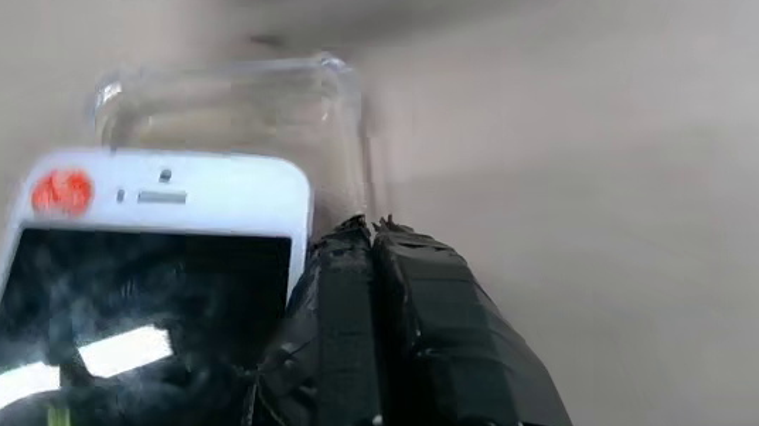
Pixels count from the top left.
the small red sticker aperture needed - 12 mm.
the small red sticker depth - 107 mm.
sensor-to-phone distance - 100 mm.
